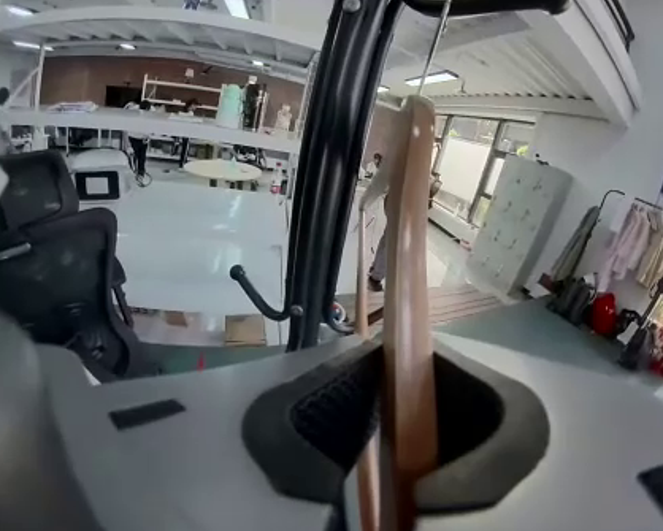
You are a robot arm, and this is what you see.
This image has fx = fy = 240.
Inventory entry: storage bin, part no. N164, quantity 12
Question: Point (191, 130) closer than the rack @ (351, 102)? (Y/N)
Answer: N

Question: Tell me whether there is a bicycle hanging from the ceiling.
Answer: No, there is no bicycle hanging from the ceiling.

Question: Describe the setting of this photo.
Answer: It is a bright indoor workspace with white walls, desks and large windows.

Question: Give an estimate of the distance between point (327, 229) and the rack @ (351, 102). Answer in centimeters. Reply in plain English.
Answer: As the crow flies, point (327, 229) to the rack @ (351, 102) is 10.1 centimeters.

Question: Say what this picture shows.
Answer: A wooden hanger-like piece and a black pole with a hook stand in the foreground of a workspace with a black mesh office chair, a round pale table, a tall pale cabinet and clothes hanging on the right.

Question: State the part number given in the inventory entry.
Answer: N164

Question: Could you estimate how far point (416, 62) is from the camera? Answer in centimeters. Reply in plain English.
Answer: The range from the camera to point (416, 62) is 243.9 centimeters.

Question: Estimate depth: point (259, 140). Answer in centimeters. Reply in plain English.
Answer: From the lens, point (259, 140) is about 91.8 centimeters away.

